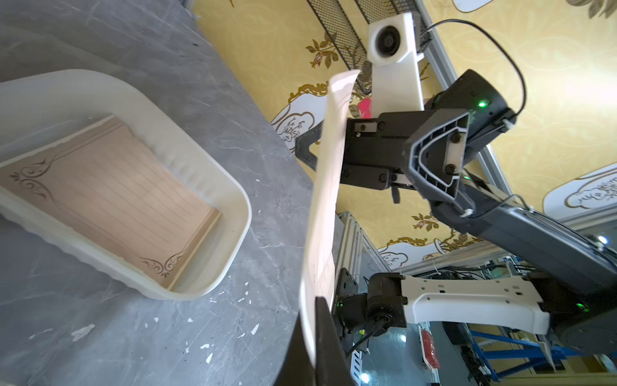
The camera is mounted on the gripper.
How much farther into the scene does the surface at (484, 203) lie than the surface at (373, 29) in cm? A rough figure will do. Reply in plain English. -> The surface at (484, 203) is farther by 9 centimeters.
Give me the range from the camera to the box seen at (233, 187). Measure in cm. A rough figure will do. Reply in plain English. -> 32 centimeters.
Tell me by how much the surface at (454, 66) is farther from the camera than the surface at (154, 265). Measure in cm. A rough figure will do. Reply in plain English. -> 23 centimeters, approximately.
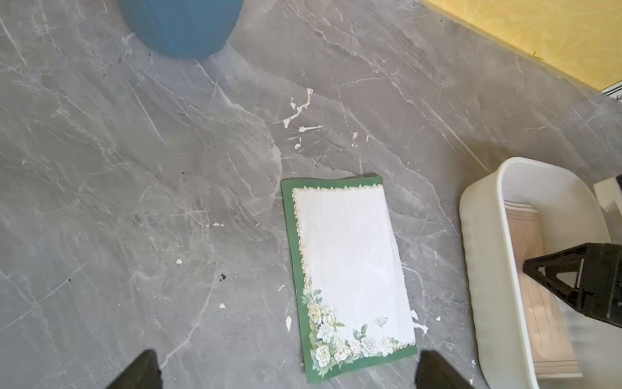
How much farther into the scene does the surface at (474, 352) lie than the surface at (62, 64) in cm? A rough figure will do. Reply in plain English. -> The surface at (474, 352) is farther by 9 centimeters.
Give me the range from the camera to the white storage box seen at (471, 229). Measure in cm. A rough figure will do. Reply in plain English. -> 37 centimeters.
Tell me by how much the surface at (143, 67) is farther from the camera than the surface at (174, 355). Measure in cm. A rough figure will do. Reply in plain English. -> 5 centimeters, approximately.
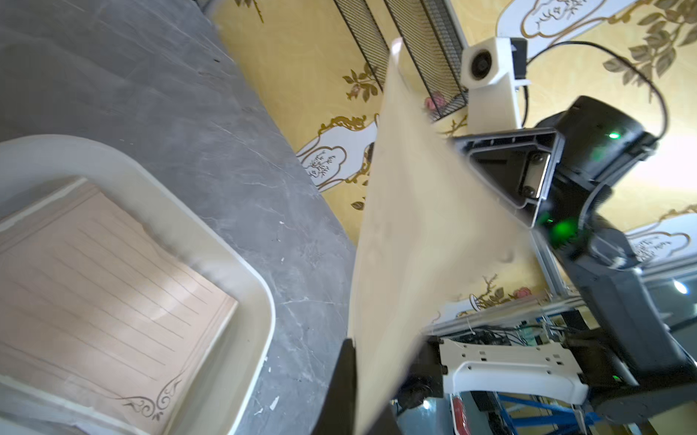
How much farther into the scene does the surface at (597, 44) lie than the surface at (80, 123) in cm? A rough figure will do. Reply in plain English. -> The surface at (597, 44) is farther by 19 centimeters.
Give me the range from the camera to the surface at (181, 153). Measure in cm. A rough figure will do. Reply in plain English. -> 34 centimeters.
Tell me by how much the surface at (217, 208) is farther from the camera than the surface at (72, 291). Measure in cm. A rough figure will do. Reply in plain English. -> 15 centimeters, approximately.
